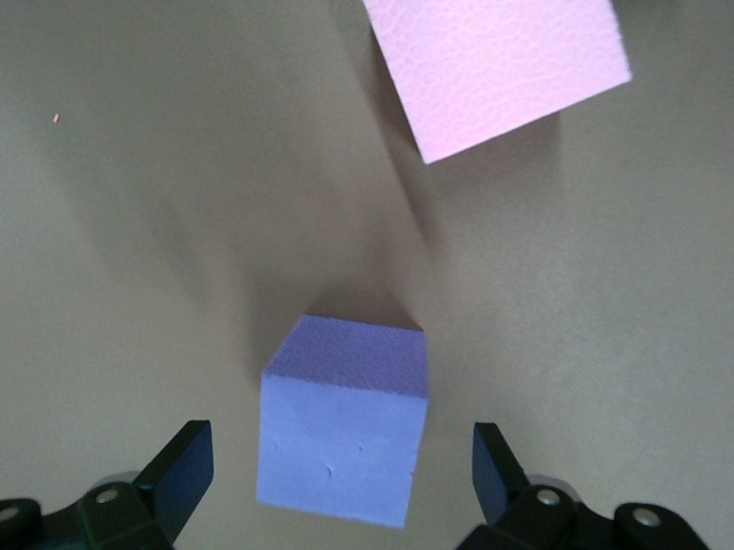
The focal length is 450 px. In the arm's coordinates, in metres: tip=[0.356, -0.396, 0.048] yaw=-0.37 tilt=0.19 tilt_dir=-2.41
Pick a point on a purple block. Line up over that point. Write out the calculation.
Purple block: pixel (345, 383)
Going straight down, the gripper lands at: (342, 447)
Offset right in the picture ~ 0.002 m
Offset up in the picture ~ 0.028 m
Picture right, in the arm's axes = (cos(yaw), sin(yaw)) = (cos(-0.37), sin(-0.37)) = (0.932, -0.362)
Picture up, in the arm's axes = (-sin(yaw), cos(yaw)) = (0.362, 0.932)
Move = offset right * picture right + offset up * picture up = 0.002 * (0.932, -0.362) + 0.028 * (0.362, 0.932) = (0.012, 0.025) m
New position = tip + move = (0.356, -0.396) + (0.012, 0.025) = (0.368, -0.371) m
Length of the move = sqrt(0.012**2 + 0.025**2) = 0.028 m
Lined up before moving (within 0.02 m)? 0.028 >= 0.02, so no
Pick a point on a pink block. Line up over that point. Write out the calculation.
Pink block: pixel (479, 68)
Going straight down, the gripper lands at: (342, 447)
Offset right in the picture ~ 0.043 m
Offset up in the picture ~ 0.126 m
Picture right, in the arm's axes = (cos(yaw), sin(yaw)) = (cos(-0.37), sin(-0.37)) = (0.932, -0.362)
Picture up, in the arm's axes = (-sin(yaw), cos(yaw)) = (0.362, 0.932)
Move = offset right * picture right + offset up * picture up = 0.043 * (0.932, -0.362) + 0.126 * (0.362, 0.932) = (0.086, 0.102) m
New position = tip + move = (0.356, -0.396) + (0.086, 0.102) = (0.442, -0.294) m
Length of the move = sqrt(0.086**2 + 0.102**2) = 0.133 m
Lined up before moving (within 0.02 m)? 0.133 >= 0.02, so no
